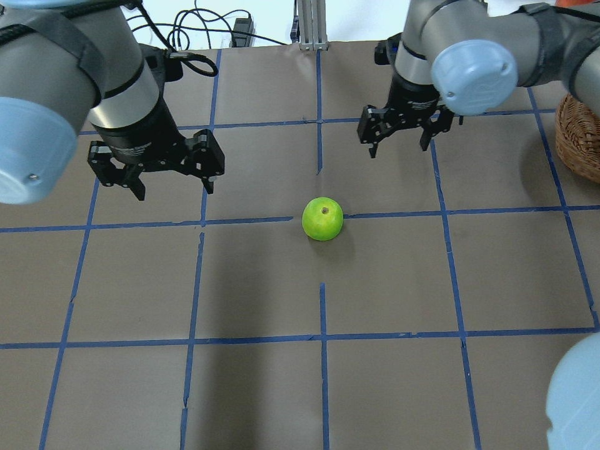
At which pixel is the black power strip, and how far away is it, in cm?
(242, 24), 120.6 cm
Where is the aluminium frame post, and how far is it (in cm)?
(312, 19), 98.7 cm
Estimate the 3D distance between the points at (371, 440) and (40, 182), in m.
0.635
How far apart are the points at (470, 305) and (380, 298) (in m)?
0.162
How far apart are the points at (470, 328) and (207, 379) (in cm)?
47.3
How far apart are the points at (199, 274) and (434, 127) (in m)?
0.509
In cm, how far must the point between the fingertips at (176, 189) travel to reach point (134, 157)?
13.0
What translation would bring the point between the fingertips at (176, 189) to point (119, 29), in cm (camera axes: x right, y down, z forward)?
2.6, -11.1, -23.4
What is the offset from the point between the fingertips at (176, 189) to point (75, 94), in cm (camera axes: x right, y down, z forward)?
1.7, -4.4, -28.3
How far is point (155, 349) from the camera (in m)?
0.795
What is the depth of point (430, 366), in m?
0.757
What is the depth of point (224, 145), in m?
0.974
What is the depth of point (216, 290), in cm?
83.1
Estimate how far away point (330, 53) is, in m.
1.055
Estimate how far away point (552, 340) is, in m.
0.766
